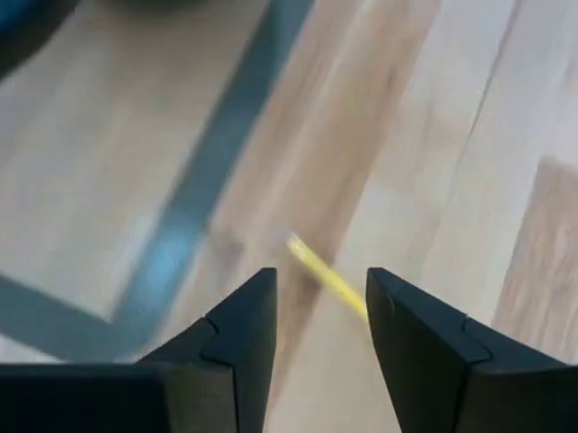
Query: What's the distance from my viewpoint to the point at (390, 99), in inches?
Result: Around 8.9 inches.
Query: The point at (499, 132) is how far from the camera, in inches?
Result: 8.9 inches, roughly.
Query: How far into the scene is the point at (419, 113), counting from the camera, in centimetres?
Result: Approximately 22.6 centimetres.
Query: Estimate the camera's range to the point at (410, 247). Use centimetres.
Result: About 20.7 centimetres from the camera.
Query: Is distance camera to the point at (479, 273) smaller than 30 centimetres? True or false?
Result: true
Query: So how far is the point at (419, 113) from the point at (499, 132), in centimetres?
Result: Close to 4.8 centimetres.
